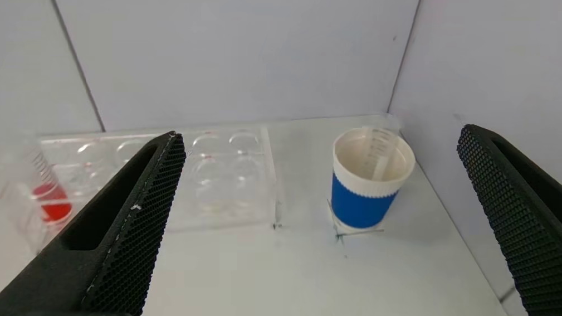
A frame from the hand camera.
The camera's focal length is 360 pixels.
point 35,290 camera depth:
6.8 centimetres
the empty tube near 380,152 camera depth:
35.7 centimetres
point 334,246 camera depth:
37.0 centimetres
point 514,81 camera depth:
29.1 centimetres
